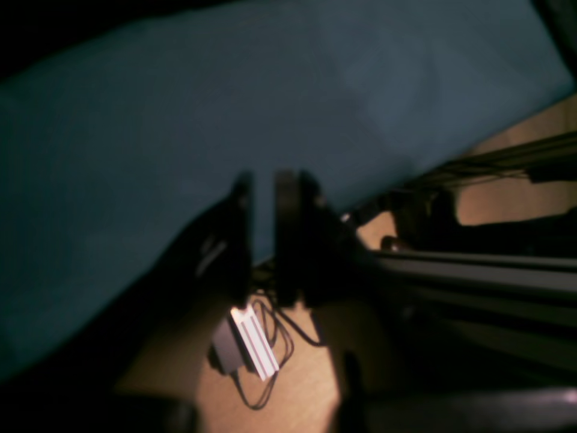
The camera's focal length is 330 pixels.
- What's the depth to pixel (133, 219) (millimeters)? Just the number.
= 152
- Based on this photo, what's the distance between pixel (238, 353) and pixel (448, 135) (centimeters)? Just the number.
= 81.1
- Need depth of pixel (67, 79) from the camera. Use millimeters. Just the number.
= 141
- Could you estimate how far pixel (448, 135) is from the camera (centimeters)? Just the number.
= 25.2
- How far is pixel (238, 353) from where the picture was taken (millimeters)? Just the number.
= 884
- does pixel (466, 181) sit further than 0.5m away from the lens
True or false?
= True
